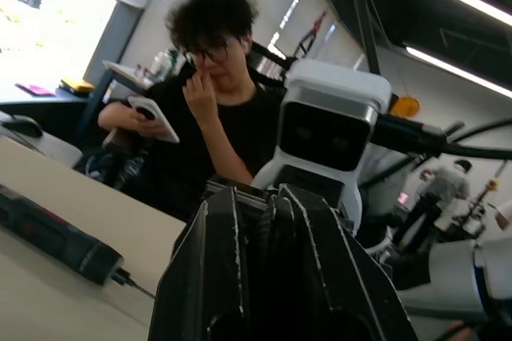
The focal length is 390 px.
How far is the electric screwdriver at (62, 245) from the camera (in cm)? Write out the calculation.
True span ≈ 3.5 cm
Endpoints: (55, 258), (74, 227)
Apparent span = sqrt((74 - 55)^2 + (258 - 227)^2) = 36 px
Distance = focal length * true span / apparent span = 390 * 3.5 / 36 = 37.9 cm
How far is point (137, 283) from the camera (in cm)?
43.4
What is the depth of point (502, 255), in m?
0.293
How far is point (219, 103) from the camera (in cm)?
108.4
